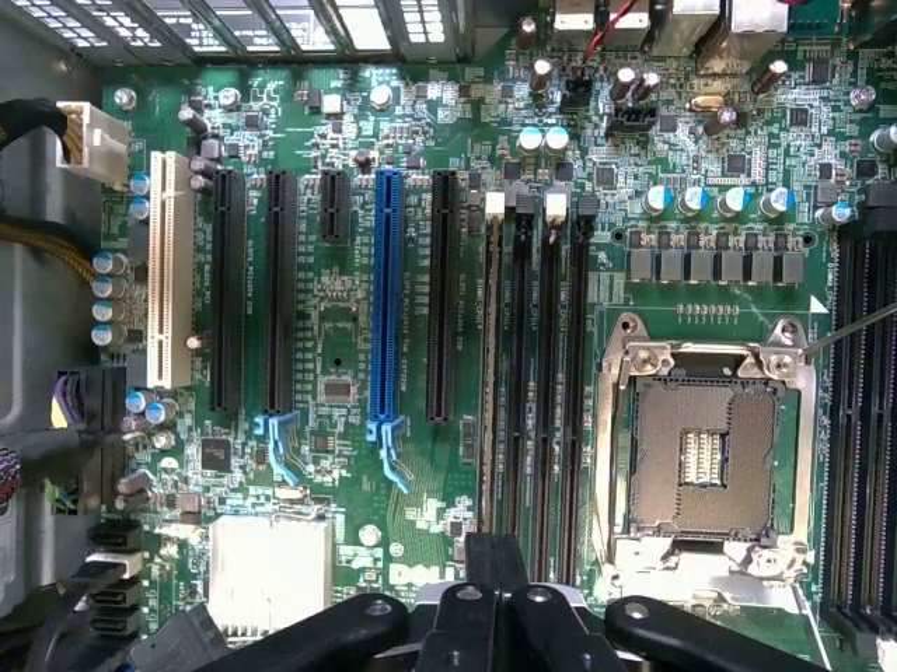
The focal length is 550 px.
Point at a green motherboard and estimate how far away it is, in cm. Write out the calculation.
Location: (543, 294)
Edge pixels: (498, 46), (525, 556)
Size in pixels = sqrt((525 - 498)^2 + (556 - 46)^2) = 511 px
Actual size: about 18.9 cm
Distance from the camera = focal length * actual size / size in pixels = 550 * 18.9 / 511 = 20.3 cm
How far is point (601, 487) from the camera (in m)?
0.202
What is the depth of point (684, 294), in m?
0.199
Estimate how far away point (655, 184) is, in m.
0.199
